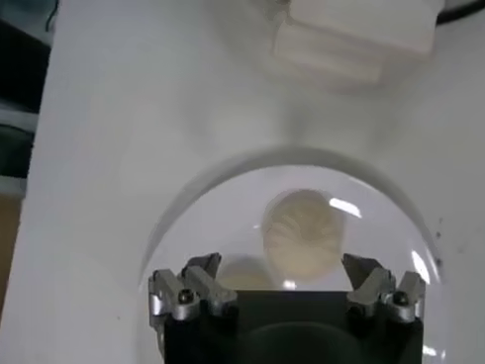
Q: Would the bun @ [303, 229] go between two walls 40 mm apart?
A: nope
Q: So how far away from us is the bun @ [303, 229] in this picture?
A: about 13.3 in
